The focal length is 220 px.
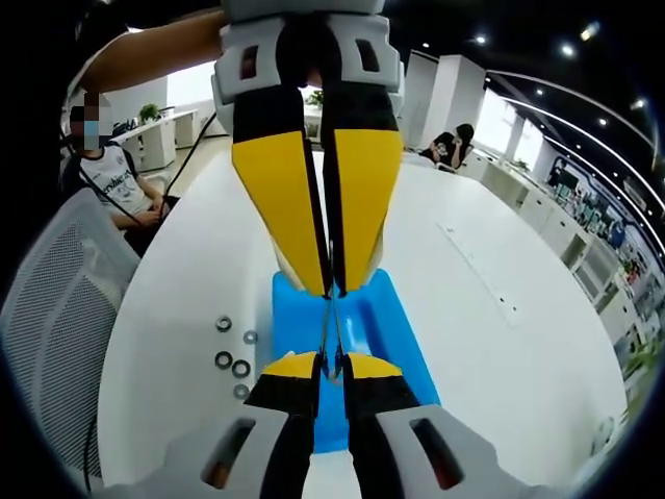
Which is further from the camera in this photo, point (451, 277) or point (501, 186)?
point (501, 186)

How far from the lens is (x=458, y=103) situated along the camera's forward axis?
2948 mm

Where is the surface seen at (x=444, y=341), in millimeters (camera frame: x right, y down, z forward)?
(139, 113, 230)

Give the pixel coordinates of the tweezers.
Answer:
(331, 313)

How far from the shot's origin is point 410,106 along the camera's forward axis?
357.7 centimetres

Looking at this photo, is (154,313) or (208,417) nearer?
(208,417)

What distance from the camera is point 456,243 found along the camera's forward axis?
405 mm

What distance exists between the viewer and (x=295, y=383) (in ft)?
0.241

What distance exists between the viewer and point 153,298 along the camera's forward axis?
210 millimetres

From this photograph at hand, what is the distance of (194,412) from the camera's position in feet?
0.424

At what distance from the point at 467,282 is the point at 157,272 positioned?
485 mm

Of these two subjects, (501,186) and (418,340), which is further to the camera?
(501,186)

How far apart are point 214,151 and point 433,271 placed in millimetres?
3736

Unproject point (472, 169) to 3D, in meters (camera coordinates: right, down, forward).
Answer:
(1.981, -1.149, 2.512)

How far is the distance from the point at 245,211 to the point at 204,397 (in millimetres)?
317

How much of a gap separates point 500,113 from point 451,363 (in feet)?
19.189

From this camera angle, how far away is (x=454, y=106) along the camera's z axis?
2993 mm

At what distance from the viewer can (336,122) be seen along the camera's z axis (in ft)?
0.192
